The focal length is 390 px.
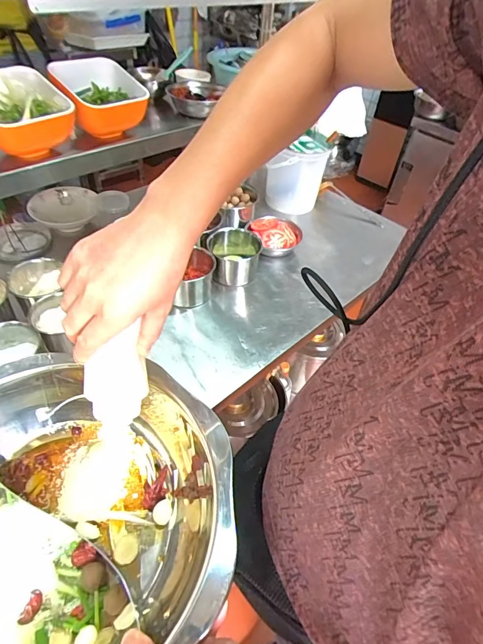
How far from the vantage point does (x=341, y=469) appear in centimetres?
29.6

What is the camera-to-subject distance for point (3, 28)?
1436 millimetres

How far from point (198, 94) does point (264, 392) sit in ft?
2.786

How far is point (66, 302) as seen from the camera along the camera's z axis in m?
0.364

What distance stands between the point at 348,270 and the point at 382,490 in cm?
83.7

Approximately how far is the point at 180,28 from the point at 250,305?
2.286 meters

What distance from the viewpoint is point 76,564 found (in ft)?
1.315

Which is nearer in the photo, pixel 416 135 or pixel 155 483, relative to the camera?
pixel 155 483

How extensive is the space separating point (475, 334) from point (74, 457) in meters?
0.454

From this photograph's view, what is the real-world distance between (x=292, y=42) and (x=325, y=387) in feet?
1.022

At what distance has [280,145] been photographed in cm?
38.9

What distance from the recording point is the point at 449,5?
261mm

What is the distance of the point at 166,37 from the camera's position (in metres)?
2.259

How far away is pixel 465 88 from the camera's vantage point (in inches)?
11.20

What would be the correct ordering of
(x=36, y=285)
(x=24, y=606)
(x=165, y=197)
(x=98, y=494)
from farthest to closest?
(x=36, y=285) → (x=98, y=494) → (x=24, y=606) → (x=165, y=197)

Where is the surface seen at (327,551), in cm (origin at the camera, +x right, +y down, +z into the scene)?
(6.9, 18.4, 31.1)

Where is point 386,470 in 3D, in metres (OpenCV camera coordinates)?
(0.101, 0.103, 0.271)

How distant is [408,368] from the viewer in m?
0.269

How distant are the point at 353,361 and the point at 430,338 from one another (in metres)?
0.073

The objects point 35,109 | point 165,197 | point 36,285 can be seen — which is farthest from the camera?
point 36,285

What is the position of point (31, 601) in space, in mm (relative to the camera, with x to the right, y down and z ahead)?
(-202, 269, 373)

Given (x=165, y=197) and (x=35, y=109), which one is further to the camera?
(x=35, y=109)
